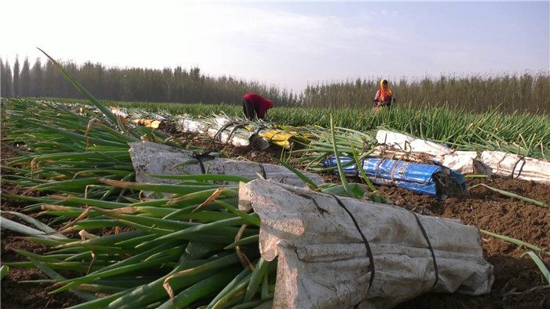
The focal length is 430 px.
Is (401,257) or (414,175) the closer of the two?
(401,257)

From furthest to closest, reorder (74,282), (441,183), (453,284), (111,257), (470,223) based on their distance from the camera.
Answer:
(441,183), (470,223), (453,284), (111,257), (74,282)

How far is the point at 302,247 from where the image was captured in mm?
1148

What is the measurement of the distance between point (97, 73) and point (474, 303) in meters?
28.2

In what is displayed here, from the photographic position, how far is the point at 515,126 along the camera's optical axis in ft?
18.2

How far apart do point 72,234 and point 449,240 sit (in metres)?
1.66

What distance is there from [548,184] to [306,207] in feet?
12.2

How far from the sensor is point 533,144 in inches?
197

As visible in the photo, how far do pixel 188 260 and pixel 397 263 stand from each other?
0.66 metres

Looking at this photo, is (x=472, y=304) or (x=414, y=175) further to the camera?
(x=414, y=175)

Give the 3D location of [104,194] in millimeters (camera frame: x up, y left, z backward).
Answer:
(-202, 858, -2160)

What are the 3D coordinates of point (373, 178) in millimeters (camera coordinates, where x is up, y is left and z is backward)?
(-222, -927, -4027)

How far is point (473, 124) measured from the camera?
522 cm

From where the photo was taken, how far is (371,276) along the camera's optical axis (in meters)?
1.30

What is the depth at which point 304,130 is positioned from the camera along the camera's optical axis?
21.6ft

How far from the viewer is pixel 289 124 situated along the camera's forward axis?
873 cm

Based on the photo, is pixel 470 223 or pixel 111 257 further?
pixel 470 223

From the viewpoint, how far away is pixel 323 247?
1.20 m

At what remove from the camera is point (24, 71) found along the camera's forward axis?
93.6 feet

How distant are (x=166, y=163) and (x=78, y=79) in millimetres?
26780

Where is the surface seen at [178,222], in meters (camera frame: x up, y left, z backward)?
(-0.19, 0.27, -1.20)

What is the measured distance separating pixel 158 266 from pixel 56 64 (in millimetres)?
1436

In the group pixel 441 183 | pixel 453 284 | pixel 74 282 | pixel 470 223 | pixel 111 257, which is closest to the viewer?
pixel 74 282
